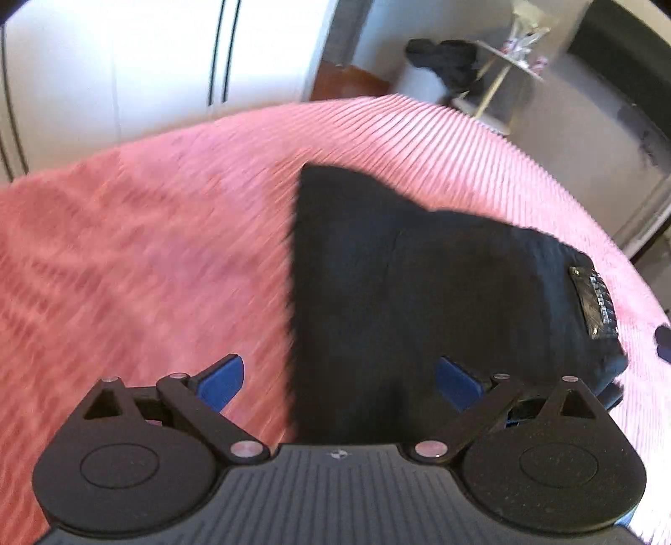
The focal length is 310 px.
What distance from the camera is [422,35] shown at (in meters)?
1.897

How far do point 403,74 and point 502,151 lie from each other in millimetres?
1701

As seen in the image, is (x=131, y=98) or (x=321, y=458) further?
(x=131, y=98)

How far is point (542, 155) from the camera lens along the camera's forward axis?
5.544 ft

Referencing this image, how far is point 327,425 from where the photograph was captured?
17.1 cm

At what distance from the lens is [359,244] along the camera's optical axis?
250 mm

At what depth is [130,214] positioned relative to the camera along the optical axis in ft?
0.809

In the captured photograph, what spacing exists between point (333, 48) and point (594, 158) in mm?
2540

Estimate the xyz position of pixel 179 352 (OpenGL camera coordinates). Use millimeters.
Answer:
(-109, -46, -194)

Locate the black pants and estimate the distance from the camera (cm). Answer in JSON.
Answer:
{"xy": [398, 284], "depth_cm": 23.8}

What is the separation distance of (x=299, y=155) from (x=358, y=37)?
2.929m

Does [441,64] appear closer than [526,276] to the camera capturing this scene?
No

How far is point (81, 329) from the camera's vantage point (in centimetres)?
17.5

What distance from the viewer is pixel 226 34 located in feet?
2.899

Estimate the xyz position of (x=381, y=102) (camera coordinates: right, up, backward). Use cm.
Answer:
(9.2, 39.2, -59.4)

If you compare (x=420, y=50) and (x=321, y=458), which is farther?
(x=420, y=50)

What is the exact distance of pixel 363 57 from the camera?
2.388 m

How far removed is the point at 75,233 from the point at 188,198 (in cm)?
12.3
